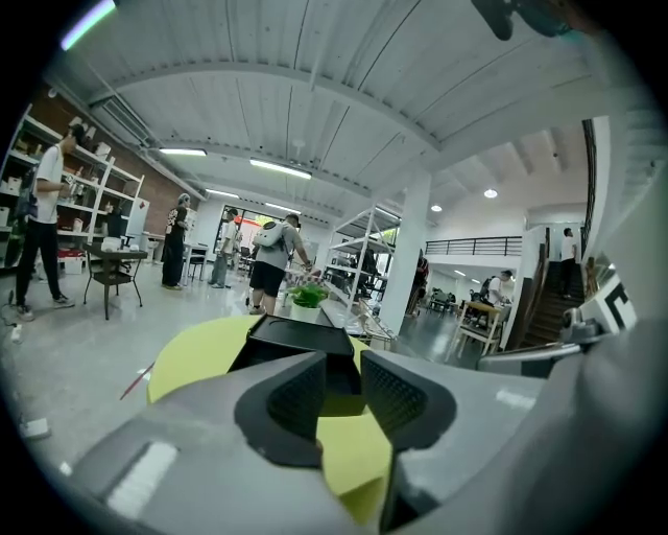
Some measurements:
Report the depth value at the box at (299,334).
Approximately 0.37 metres
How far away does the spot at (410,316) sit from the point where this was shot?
Approximately 3.23 metres
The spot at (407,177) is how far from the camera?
Approximately 2.00 metres
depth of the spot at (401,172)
Approximately 2.15 metres
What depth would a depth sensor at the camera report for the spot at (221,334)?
Approximately 0.36 metres
